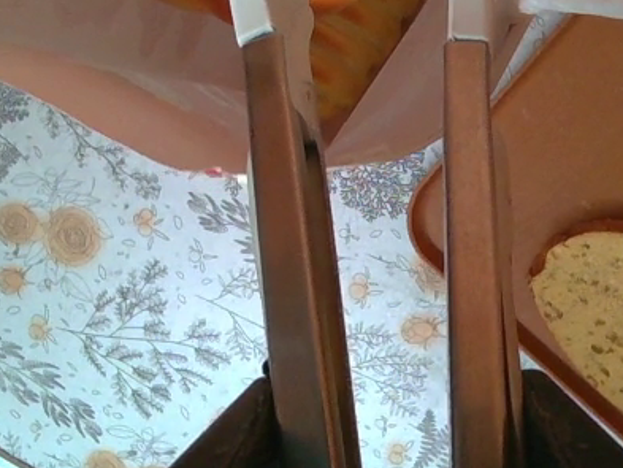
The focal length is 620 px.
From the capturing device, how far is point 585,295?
12.79 inches

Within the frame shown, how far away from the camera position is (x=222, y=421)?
78 mm

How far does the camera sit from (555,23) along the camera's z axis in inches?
12.97

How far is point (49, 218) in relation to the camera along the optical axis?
1.395 ft

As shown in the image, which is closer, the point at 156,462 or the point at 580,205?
the point at 580,205

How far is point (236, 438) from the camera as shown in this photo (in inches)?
2.89

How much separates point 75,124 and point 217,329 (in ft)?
0.524

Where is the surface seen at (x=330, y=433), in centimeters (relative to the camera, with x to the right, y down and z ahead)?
(0.3, 2.5, 8.1)

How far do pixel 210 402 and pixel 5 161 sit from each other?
0.207 meters

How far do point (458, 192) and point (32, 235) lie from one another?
0.400 m

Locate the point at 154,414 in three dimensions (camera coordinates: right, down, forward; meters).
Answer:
(-0.102, 0.118, 0.428)

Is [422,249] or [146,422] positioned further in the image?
[146,422]

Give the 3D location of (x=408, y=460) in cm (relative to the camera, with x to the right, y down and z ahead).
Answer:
(6.1, 14.2, 39.1)

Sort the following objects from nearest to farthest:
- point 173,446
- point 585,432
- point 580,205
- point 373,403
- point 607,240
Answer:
point 585,432, point 607,240, point 580,205, point 373,403, point 173,446

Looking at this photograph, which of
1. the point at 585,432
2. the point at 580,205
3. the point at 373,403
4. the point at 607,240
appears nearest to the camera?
the point at 585,432

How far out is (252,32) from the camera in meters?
0.097

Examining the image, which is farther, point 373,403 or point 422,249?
point 373,403

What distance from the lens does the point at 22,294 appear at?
0.438 metres

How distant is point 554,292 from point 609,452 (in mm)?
284

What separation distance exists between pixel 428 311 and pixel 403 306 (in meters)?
0.016

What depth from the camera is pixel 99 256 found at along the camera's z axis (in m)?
0.421

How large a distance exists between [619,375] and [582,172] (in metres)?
0.114

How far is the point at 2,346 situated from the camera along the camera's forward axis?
1.469 ft
